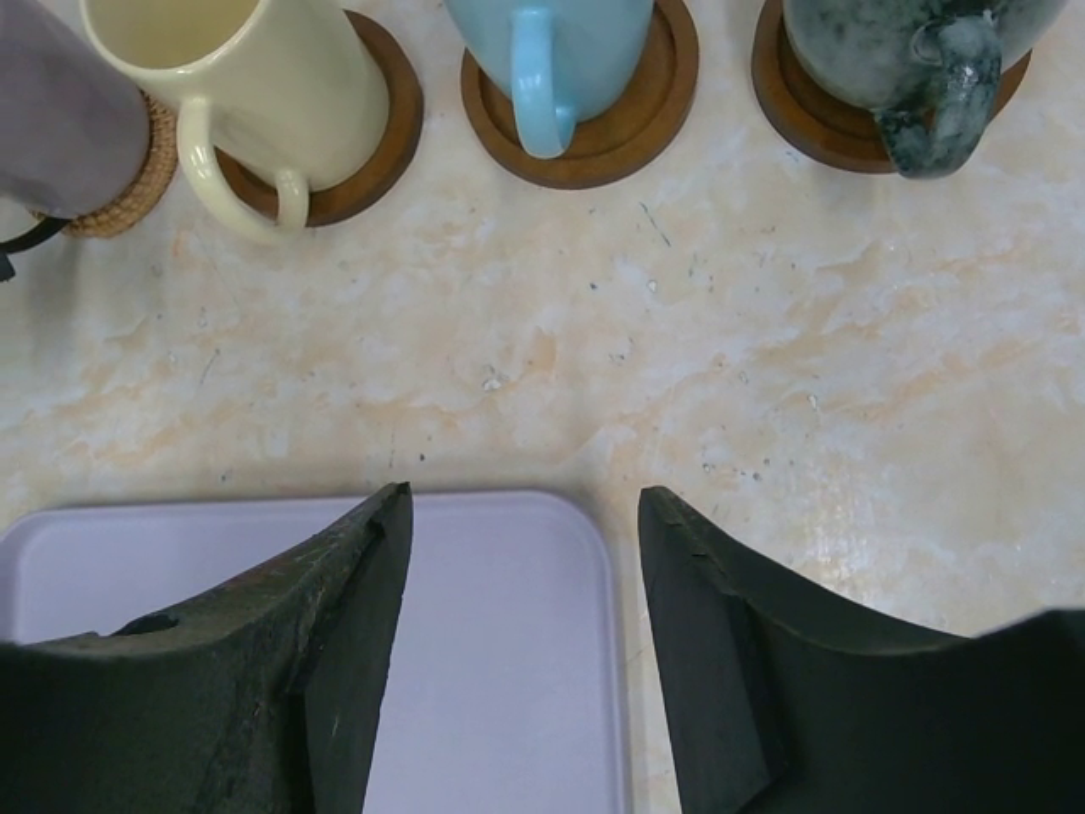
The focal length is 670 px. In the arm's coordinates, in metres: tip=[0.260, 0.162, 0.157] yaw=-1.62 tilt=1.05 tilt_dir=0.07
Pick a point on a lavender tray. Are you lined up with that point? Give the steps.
Lavender tray: pixel (509, 645)
Spot straight below the gripper: (596, 513)
Offset right in the image: about -0.037 m
Offset up in the image: about -0.056 m
Image right, in the arm's axes = (cos(yaw), sin(yaw)) = (cos(-1.62), sin(-1.62)) = (-0.049, -0.999)
Image up, in the arm's axes = (-sin(yaw), cos(yaw)) = (0.999, -0.049)
Move = offset right * image right + offset up * image up = -0.037 * (-0.049, -0.999) + (-0.056) * (0.999, -0.049) = (-0.054, 0.040) m
Goal = tip + move = (0.260, 0.162) + (-0.054, 0.040) = (0.206, 0.202) m
Distance to move = sqrt((-0.054)^2 + 0.040^2) = 0.067 m
Lined up (within 0.02 m)? 0.067 >= 0.02, so no
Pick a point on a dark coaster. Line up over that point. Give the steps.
Dark coaster: pixel (585, 153)
Spot straight below the gripper: (596, 513)
Offset right in the image: about -0.001 m
Offset up in the image: about 0.158 m
Image right, in the arm's axes = (cos(yaw), sin(yaw)) = (cos(-1.62), sin(-1.62)) = (-0.049, -0.999)
Image up, in the arm's axes = (-sin(yaw), cos(yaw)) = (0.999, -0.049)
Move = offset right * image right + offset up * image up = -0.001 * (-0.049, -0.999) + 0.158 * (0.999, -0.049) = (0.158, -0.007) m
Goal = tip + move = (0.260, 0.162) + (0.158, -0.007) = (0.418, 0.155) m
Distance to move = sqrt(0.158^2 + (-0.007)^2) = 0.158 m
Lined up to begin with (within 0.02 m)? 0.158 >= 0.02, so no
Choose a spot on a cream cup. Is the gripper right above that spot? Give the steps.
Cream cup: pixel (238, 68)
Spot straight below the gripper: (596, 513)
Offset right in the image: about -0.113 m
Offset up in the image: about 0.153 m
Image right, in the arm's axes = (cos(yaw), sin(yaw)) = (cos(-1.62), sin(-1.62)) = (-0.049, -0.999)
Image up, in the arm's axes = (-sin(yaw), cos(yaw)) = (0.999, -0.049)
Move = offset right * image right + offset up * image up = -0.113 * (-0.049, -0.999) + 0.153 * (0.999, -0.049) = (0.158, 0.105) m
Goal = tip + move = (0.260, 0.162) + (0.158, 0.105) = (0.418, 0.267) m
Distance to move = sqrt(0.158^2 + 0.105^2) = 0.190 m
Lined up (within 0.02 m)? 0.190 >= 0.02, so no
